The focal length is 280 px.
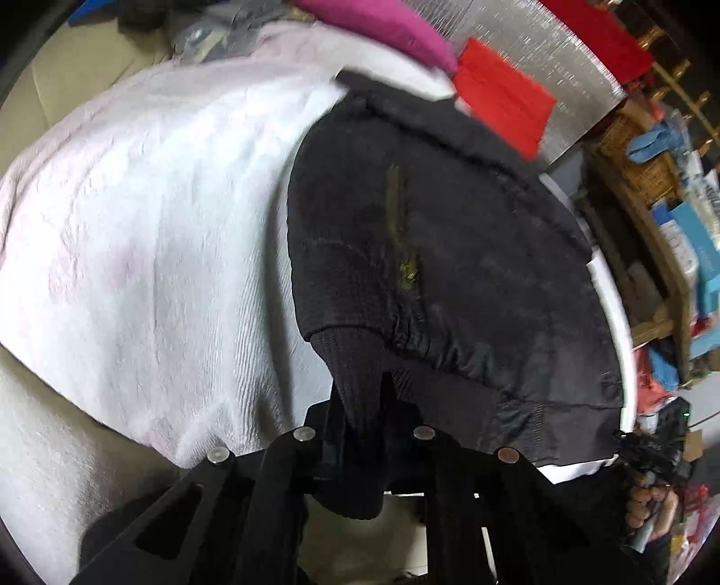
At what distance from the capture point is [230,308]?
0.491 ft

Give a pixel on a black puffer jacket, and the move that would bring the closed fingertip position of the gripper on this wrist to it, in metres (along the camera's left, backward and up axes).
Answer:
(450,234), offset (-0.070, -0.068, 0.093)

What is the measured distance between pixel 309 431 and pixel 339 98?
384 mm

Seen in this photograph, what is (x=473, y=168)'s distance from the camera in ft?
0.94

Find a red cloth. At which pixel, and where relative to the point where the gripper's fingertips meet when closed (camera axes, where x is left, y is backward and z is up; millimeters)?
[503, 94], offset (-473, -470, 740)

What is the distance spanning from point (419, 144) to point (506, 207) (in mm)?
124

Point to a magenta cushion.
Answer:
(383, 27)

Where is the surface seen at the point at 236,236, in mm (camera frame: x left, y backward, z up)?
(77, -158, 47)

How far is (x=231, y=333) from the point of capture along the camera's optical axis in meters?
0.15

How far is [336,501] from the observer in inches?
2.65

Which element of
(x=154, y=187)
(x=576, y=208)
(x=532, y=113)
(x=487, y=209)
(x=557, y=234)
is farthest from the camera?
(x=576, y=208)

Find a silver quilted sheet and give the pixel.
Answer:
[531, 49]

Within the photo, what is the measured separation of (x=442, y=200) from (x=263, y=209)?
14.7cm

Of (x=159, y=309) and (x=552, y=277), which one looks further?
(x=552, y=277)

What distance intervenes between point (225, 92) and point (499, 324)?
0.39 meters

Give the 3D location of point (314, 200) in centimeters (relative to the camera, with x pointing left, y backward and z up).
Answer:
(2.8, -16.5, 7.0)

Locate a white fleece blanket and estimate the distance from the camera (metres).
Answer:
(149, 216), 0.147 metres

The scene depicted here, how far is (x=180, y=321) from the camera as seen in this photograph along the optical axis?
141 millimetres

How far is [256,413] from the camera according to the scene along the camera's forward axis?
13.6cm

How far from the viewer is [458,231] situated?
20.6cm

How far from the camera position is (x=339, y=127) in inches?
8.51

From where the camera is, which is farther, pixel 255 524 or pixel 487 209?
pixel 487 209
